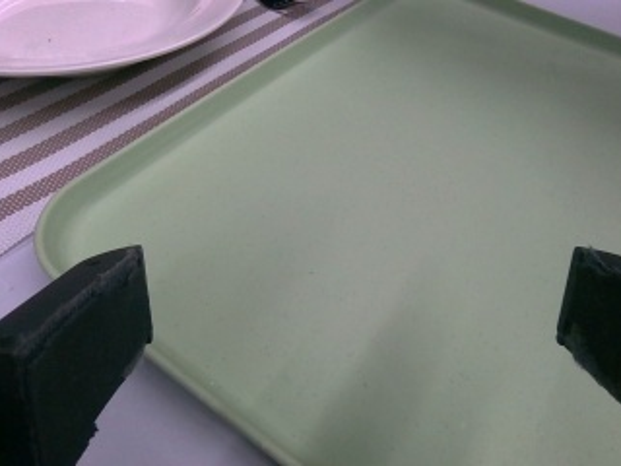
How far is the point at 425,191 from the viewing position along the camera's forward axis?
21.1cm

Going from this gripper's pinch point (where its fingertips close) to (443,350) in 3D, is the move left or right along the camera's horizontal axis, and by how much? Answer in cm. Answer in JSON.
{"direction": "right", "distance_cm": 3.9}

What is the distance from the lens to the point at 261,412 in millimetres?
139

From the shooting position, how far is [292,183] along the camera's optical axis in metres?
0.204

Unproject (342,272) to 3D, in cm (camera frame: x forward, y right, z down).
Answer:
(17.6, 1.3, 1.7)

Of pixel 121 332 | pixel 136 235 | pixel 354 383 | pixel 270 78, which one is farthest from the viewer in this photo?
pixel 270 78

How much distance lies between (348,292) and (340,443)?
0.186 ft

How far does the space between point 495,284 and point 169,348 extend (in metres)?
0.135

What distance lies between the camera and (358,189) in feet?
0.677

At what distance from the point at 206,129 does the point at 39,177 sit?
8.0 cm

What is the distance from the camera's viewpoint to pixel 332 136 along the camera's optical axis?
0.229 metres

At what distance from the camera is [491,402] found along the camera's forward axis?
0.149 metres

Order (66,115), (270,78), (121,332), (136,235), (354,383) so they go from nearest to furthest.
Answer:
(121,332) → (354,383) → (136,235) → (66,115) → (270,78)

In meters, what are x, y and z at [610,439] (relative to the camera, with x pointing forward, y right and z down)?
(0.144, 0.105, 0.072)

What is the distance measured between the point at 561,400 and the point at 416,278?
6.8cm

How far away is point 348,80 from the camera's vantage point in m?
0.263

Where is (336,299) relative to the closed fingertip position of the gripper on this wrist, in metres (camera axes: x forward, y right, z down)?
(0.055, -0.001, 0.019)

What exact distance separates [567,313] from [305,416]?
8.9cm

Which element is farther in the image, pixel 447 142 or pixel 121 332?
pixel 447 142

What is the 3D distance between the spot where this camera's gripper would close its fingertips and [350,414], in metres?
0.061

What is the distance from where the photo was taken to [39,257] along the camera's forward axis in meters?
0.152

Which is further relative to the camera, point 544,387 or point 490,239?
point 490,239

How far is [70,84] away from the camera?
0.236 meters

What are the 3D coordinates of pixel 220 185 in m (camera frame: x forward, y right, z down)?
(0.199, -0.042, -0.022)

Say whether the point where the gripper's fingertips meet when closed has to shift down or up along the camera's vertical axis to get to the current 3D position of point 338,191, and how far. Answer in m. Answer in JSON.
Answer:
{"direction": "up", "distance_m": 0.028}

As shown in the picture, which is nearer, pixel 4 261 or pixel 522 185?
pixel 4 261

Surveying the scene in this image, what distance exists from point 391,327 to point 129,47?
19.8 cm
